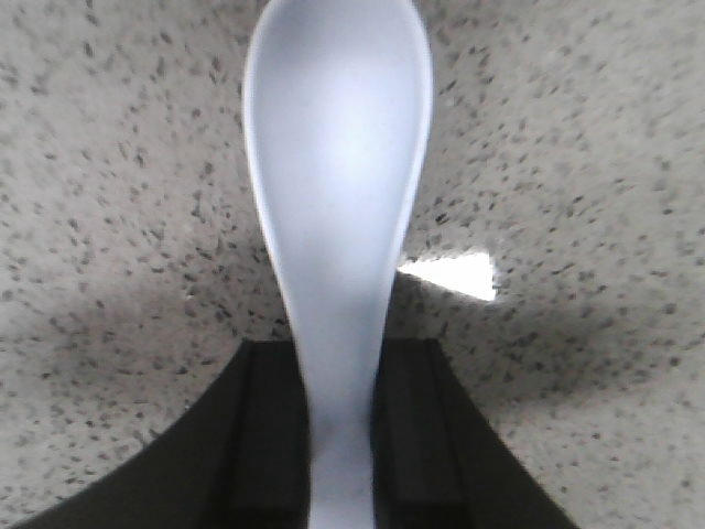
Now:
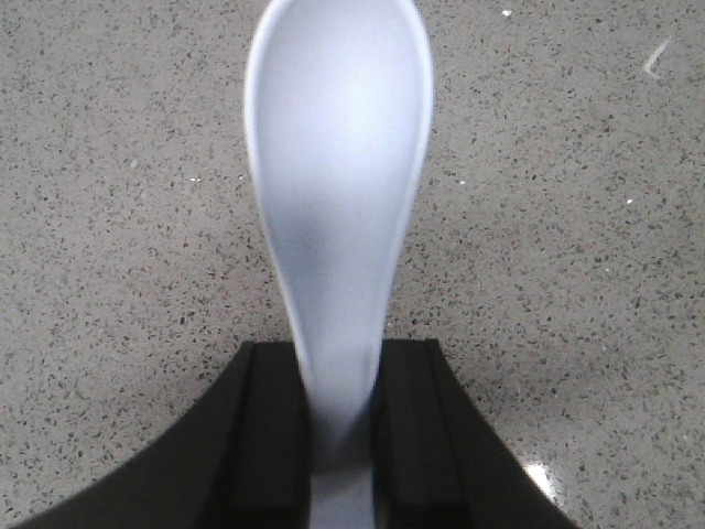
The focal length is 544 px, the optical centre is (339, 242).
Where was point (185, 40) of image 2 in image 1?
out of view
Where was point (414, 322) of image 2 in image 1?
[438, 212]
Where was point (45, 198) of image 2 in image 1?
out of view
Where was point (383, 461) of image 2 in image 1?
on the gripper
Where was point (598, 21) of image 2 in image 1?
out of view
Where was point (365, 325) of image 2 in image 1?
moved
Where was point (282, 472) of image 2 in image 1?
on the gripper
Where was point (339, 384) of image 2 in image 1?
moved
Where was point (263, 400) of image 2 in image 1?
on the gripper
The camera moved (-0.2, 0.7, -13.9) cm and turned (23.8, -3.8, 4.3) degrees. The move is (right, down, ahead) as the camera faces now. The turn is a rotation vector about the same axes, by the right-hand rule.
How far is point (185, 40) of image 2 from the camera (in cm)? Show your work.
Match in image 1: out of view, so can't triangulate
Depth ~ 31.8 cm
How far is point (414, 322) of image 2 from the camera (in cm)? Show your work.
Match in image 1: (438, 212)
Lens distortion: small
Corrected for the turn = (438, 212) rotated by (-23.8, 3.8, -4.3) degrees = (490, 438)
Parallax in y = 438 - 322 = 116 px
Pixels from centre = 438 - 242 = 196 px
Depth = (focal length * move down - pixels from centre * move ahead) / parallax = (544 * 0.7 - 196 * (-13.9)) / 116 = (380.8 - (-2724.4)) / 116 = 3105.2 / 116 = 26.8 cm
